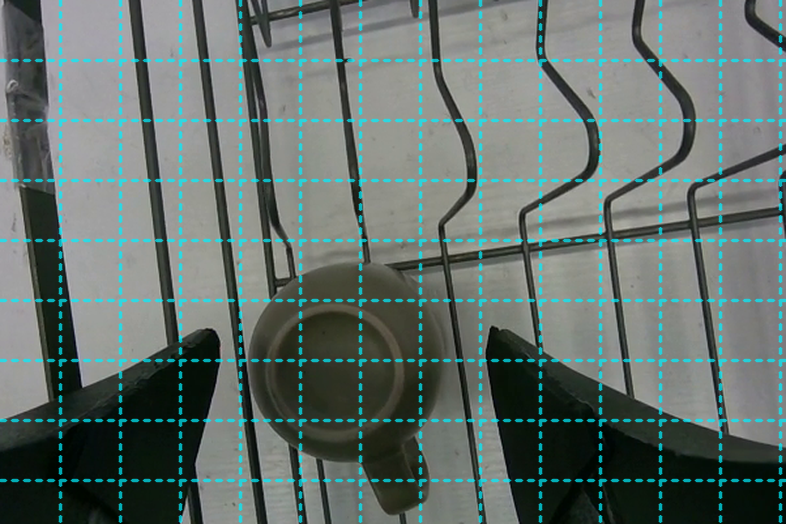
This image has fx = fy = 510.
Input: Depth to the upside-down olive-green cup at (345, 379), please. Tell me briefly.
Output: 0.146 meters.
